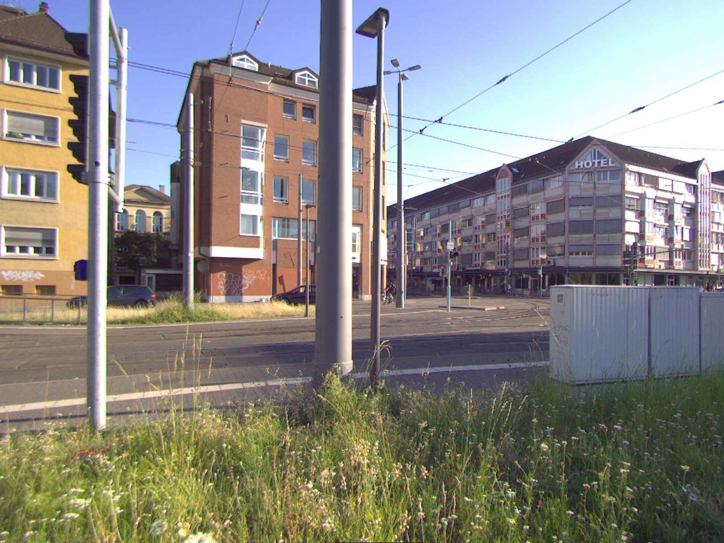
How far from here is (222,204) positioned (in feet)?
109

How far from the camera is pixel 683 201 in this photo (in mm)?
62093

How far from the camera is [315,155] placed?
177 inches

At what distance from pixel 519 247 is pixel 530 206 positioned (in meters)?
6.02

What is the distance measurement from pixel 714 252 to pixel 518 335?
243ft

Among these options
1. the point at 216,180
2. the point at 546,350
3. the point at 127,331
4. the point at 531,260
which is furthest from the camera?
the point at 531,260

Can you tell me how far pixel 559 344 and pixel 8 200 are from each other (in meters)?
32.5

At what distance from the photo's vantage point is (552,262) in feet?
190

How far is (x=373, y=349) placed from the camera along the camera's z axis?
900 cm

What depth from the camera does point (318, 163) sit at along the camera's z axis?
4512 millimetres

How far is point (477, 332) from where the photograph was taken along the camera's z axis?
12.3 metres

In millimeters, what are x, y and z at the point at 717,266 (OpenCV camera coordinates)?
(53304, -762, 64450)

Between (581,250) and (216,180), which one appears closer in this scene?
(216,180)

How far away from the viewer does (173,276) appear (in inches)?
1802

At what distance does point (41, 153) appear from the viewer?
2808 cm

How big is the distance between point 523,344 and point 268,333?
21.2ft

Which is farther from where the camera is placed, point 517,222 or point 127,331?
point 517,222

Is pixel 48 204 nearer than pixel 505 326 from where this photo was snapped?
No

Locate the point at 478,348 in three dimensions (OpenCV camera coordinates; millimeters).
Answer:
(2453, 1556, 9316)

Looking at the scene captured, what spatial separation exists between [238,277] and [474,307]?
19.6 m

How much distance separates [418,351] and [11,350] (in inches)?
310

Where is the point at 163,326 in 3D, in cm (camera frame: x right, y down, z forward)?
(-581, 156, 1332)

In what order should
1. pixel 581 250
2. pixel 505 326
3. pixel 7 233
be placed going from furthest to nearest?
1. pixel 581 250
2. pixel 7 233
3. pixel 505 326
